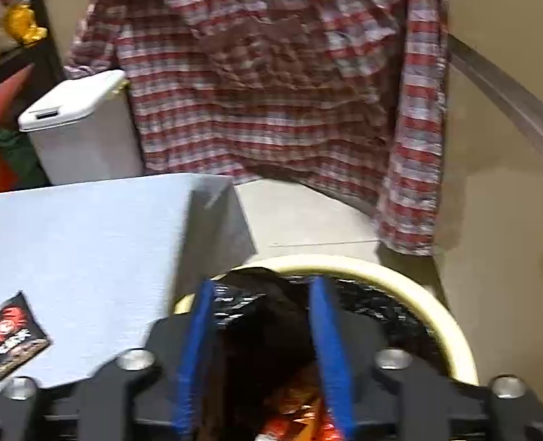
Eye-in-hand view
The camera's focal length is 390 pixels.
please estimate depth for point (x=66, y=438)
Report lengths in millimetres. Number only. 67
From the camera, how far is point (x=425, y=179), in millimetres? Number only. 554
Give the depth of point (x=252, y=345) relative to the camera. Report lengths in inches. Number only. 13.3
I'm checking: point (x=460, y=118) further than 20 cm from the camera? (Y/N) Y
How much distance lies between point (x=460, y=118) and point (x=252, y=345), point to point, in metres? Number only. 0.364
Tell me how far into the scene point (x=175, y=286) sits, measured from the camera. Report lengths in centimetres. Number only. 35.6
